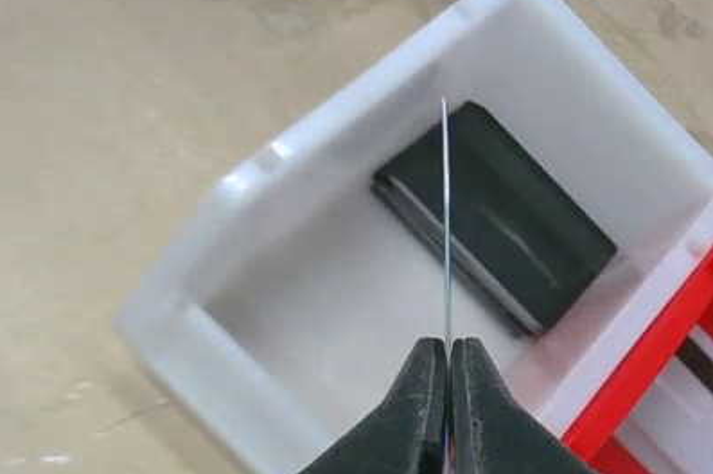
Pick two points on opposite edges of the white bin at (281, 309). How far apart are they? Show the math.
Actual span ≈ 11.9 cm
Opposite edges: (297, 123), (576, 415)
Span in pixels = √((576 - 297)² + (415 - 123)²) = 404 px
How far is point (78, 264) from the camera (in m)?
0.270
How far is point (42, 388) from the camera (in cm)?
25.5
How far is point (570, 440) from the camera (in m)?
0.226
